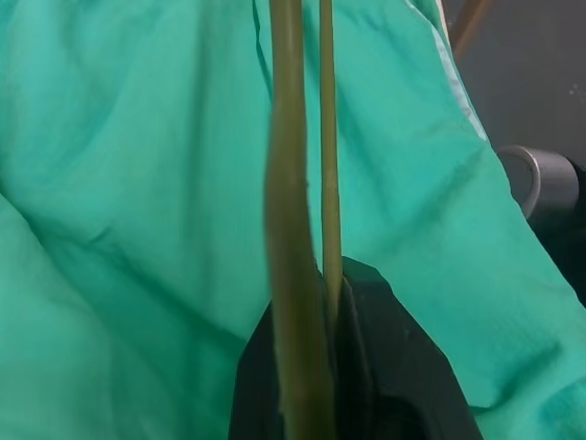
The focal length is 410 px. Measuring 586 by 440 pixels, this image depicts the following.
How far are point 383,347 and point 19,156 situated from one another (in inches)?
5.07

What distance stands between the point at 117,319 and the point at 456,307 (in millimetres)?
97

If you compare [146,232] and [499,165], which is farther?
[499,165]

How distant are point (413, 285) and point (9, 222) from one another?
0.120m

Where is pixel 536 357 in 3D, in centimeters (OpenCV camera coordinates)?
(6.4, 3.6, 10.6)

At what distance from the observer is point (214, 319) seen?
0.113 m

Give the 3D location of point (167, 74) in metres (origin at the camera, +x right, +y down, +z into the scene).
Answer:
(-0.047, -0.055, 0.156)

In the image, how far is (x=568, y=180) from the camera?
0.335 metres

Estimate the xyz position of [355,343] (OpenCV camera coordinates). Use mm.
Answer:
(10, 20, 67)

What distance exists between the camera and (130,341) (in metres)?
0.110

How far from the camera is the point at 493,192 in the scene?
0.147 metres

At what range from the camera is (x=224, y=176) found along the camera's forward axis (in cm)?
13.9

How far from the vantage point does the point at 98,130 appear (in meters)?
0.140

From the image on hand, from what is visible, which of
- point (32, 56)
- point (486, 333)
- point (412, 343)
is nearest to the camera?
point (412, 343)

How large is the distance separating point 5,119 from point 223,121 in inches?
2.88

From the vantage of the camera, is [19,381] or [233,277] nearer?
[19,381]

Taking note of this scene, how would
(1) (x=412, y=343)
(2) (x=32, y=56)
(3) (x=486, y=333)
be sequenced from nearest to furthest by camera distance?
(1) (x=412, y=343)
(3) (x=486, y=333)
(2) (x=32, y=56)

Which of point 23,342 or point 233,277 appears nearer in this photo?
point 23,342

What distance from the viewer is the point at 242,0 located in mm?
187

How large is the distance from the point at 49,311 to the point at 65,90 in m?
0.086

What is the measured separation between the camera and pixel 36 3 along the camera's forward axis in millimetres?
166

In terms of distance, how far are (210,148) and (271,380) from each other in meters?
0.097

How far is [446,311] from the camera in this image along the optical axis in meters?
0.121
